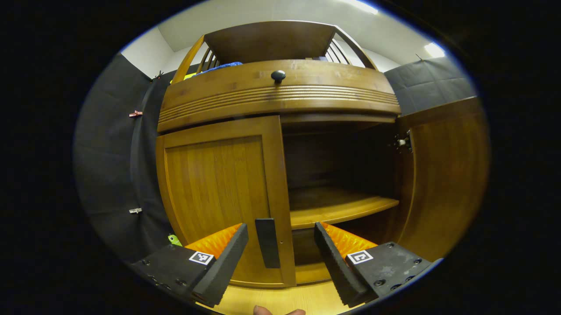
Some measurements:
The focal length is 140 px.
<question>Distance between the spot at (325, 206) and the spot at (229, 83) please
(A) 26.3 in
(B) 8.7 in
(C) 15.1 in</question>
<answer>(C) 15.1 in</answer>
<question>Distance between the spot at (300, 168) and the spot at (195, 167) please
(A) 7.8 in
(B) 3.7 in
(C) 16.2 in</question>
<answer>(C) 16.2 in</answer>
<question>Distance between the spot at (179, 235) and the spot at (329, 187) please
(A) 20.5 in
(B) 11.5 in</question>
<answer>(A) 20.5 in</answer>
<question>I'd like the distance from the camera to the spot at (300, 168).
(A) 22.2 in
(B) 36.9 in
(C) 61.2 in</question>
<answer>(A) 22.2 in</answer>
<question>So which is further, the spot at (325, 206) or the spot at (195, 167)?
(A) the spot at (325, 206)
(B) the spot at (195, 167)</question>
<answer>(A) the spot at (325, 206)</answer>
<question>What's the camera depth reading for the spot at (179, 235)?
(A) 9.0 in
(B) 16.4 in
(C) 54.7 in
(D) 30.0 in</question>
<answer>(A) 9.0 in</answer>
